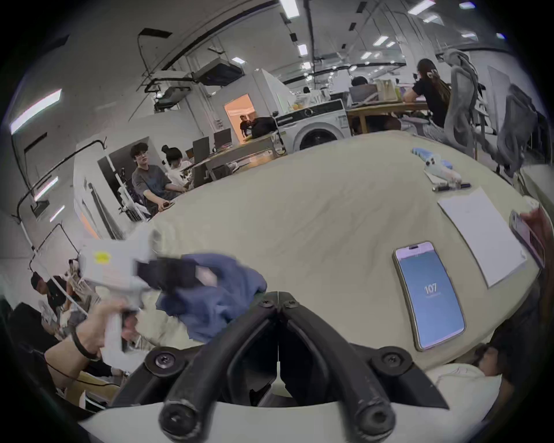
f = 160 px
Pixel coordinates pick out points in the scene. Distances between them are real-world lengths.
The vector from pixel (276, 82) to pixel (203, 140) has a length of 6.55 m.
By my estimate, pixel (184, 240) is 0.52 m from the camera.
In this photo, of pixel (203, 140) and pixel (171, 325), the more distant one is pixel (203, 140).
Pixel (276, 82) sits 5.39 m from the camera.
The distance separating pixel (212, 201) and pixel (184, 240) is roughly 0.30 m.
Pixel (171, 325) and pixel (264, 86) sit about 6.82 m from each other.
